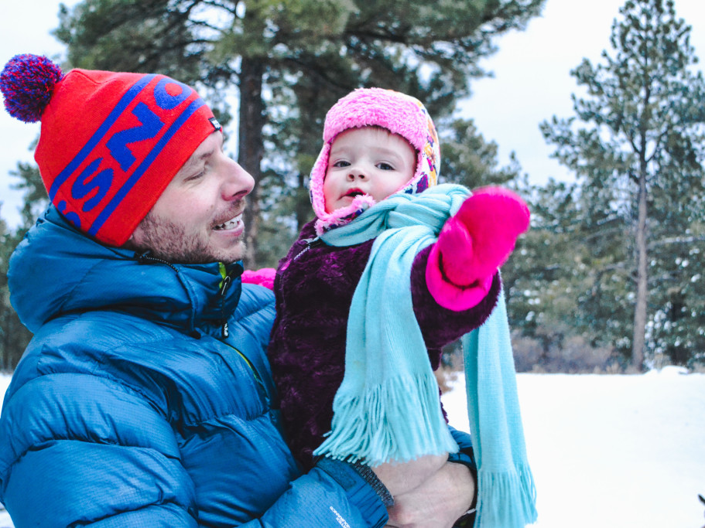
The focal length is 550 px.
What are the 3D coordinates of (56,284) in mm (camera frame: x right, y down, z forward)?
(-687, 47, 1264)

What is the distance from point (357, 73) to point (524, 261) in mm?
11167

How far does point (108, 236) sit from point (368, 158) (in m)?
0.79

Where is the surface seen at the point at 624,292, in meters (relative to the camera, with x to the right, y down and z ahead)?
(6.99, 0.74, 14.34)

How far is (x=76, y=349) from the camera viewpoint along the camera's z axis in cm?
112

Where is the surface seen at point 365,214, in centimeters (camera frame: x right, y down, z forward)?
(4, -13, 148)

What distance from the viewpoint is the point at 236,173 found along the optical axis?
5.01ft

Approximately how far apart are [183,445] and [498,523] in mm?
716

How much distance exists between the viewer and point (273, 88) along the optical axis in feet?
37.6

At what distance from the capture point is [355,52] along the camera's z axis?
31.1 feet

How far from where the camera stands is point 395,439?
1.11 metres

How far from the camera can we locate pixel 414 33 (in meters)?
8.56

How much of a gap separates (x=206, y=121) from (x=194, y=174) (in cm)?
16

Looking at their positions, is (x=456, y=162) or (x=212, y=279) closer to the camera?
(x=212, y=279)

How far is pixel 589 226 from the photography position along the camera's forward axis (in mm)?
15297

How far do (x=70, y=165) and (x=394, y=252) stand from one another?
34.3 inches

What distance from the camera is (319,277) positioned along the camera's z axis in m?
1.42

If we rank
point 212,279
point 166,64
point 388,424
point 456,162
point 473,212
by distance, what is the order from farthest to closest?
point 456,162
point 166,64
point 212,279
point 388,424
point 473,212

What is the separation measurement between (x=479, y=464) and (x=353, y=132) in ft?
3.44

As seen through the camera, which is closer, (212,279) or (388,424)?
(388,424)

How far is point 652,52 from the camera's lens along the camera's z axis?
13098 mm

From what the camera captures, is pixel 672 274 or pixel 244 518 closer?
pixel 244 518

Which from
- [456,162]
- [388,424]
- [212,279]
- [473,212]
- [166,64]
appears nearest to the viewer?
[473,212]
